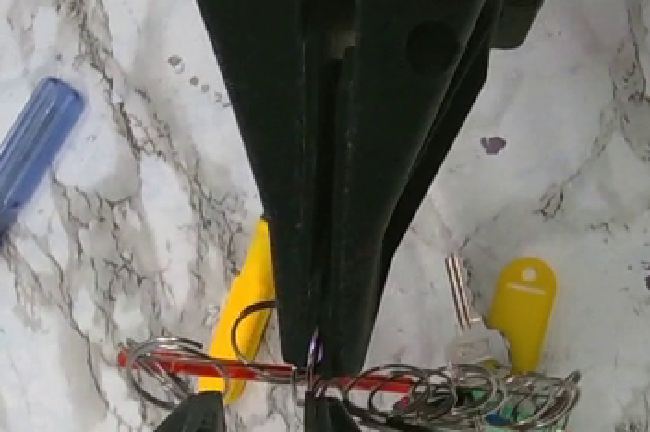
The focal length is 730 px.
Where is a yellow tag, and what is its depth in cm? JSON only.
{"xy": [525, 288], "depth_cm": 27.8}
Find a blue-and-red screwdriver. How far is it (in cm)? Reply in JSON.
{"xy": [41, 128], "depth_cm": 36.4}
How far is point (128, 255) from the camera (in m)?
0.352
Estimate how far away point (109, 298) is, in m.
0.355
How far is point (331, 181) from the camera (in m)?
0.131
